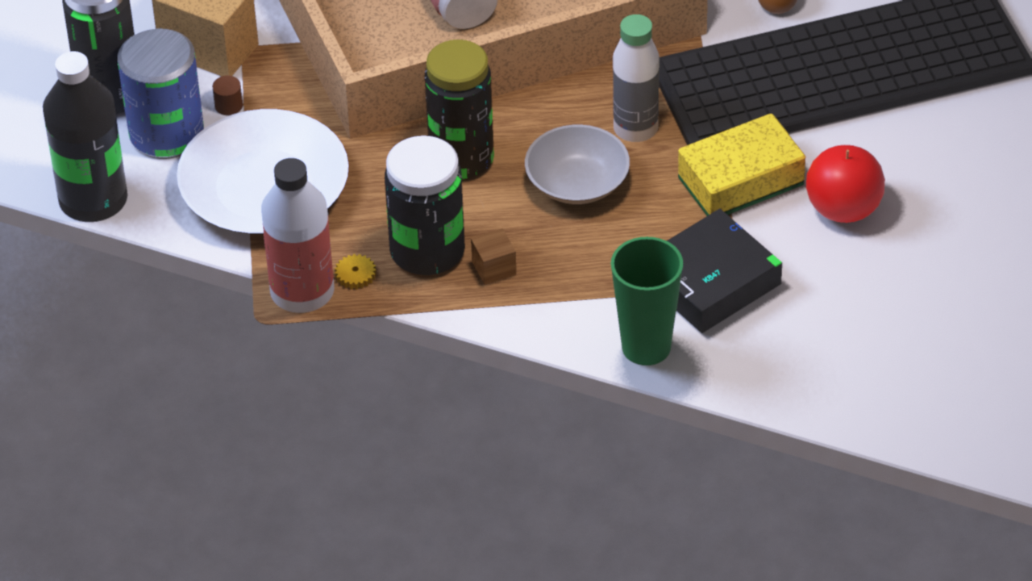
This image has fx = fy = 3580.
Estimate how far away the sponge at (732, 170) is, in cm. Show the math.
Real size ≈ 11.3 cm
Edges: (686, 188), (797, 145)
Size in the image = sqrt((797 - 686)^2 + (188 - 145)^2) = 119 px
Depth = focal length * real size / size in the image = 3580 * 11.3 / 119 = 339.9 cm
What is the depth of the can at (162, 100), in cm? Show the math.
Real size ≈ 12.6 cm
Edges: (152, 29), (170, 156)
Size in the image = sqrt((170 - 152)^2 + (156 - 29)^2) = 128 px
Depth = focal length * real size / size in the image = 3580 * 12.6 / 128 = 352.4 cm
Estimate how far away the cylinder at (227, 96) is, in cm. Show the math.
Real size ≈ 3.9 cm
Edges: (225, 75), (229, 115)
Size in the image = sqrt((229 - 225)^2 + (115 - 75)^2) = 40 px
Depth = focal length * real size / size in the image = 3580 * 3.9 / 40 = 349.1 cm
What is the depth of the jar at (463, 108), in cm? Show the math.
Real size ≈ 6.2 cm
Edges: (427, 110), (492, 107)
Size in the image = sqrt((492 - 427)^2 + (110 - 107)^2) = 65 px
Depth = focal length * real size / size in the image = 3580 * 6.2 / 65 = 341.5 cm
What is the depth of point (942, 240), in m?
3.394
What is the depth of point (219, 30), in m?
3.512
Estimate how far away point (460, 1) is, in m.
3.558
